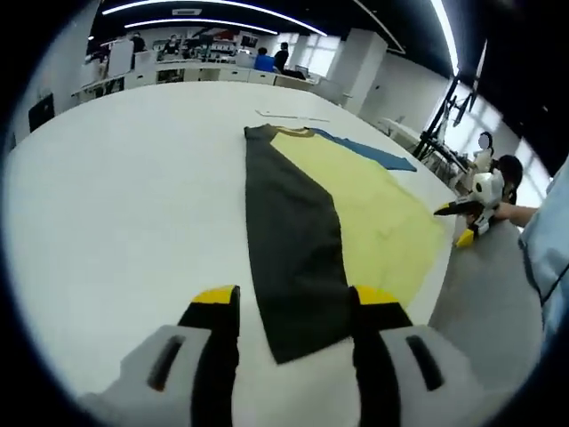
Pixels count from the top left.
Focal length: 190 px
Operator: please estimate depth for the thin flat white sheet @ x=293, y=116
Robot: About 540 mm.
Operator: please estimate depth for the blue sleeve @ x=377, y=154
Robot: About 530 mm.
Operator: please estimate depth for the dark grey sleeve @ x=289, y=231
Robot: About 208 mm.
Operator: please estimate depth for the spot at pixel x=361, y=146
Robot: About 530 mm.
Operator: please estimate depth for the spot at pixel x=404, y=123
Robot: About 3724 mm.
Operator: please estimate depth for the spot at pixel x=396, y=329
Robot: About 61 mm.
